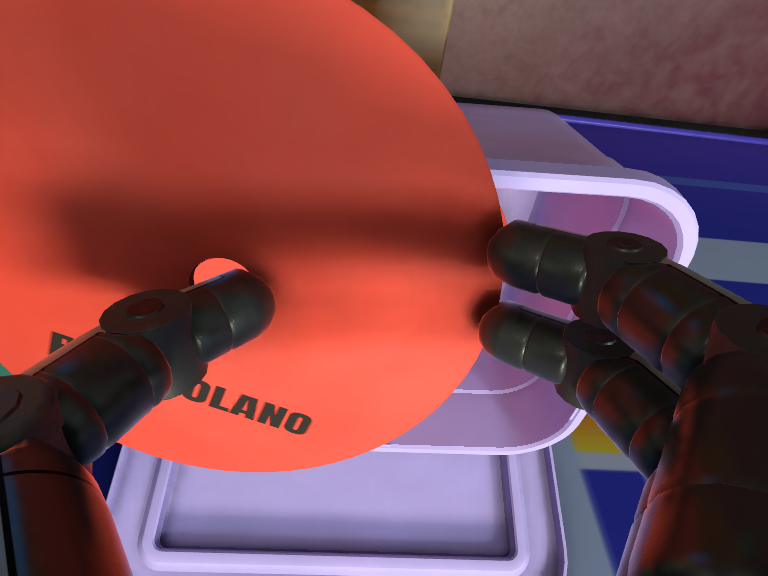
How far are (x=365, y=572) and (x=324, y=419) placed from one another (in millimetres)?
218

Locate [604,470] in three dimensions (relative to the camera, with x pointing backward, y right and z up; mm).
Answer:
(-400, 188, -155)

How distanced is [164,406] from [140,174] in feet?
0.244

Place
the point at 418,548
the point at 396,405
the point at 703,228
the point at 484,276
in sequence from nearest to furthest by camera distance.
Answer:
1. the point at 484,276
2. the point at 396,405
3. the point at 418,548
4. the point at 703,228

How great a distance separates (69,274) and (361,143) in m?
0.084

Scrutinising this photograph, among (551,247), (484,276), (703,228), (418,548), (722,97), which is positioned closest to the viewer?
(551,247)

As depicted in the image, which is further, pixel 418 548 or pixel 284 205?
pixel 418 548

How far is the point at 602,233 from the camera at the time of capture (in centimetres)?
10.3

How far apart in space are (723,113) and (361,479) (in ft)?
3.744

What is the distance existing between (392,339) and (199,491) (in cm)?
26.9

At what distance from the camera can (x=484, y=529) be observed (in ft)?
1.112

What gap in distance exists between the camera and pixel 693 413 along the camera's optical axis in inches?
2.35

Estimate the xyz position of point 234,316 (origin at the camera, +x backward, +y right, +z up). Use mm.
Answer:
(-108, -34, -7)

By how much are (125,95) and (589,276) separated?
0.106 meters

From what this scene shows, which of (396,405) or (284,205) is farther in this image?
(396,405)

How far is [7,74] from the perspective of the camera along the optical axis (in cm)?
9.9

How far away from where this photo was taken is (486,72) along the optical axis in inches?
37.77

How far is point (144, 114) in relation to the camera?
103 mm

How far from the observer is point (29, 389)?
78mm

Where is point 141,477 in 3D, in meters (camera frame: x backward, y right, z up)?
(-0.327, -0.169, -0.132)

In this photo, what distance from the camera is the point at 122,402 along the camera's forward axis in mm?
87

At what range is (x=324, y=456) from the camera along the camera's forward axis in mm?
159

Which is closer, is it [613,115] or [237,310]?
[237,310]
